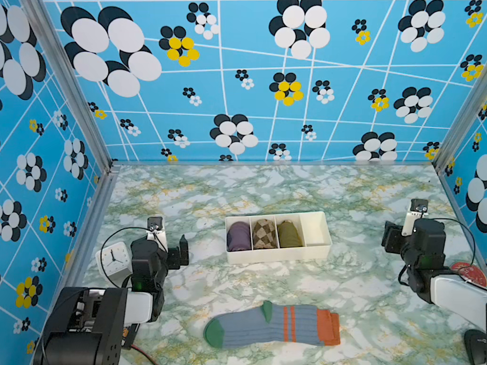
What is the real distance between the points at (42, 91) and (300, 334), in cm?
90.3
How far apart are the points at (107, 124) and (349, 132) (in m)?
0.801
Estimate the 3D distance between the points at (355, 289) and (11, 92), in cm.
96.8
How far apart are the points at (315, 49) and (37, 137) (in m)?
0.768
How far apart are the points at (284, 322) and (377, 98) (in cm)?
72.1
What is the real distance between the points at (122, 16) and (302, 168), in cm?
70.5
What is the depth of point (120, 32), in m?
0.910
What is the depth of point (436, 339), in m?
0.849
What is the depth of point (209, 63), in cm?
98.8
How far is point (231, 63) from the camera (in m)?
0.989
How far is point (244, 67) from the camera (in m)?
0.993
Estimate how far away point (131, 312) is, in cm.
60.1
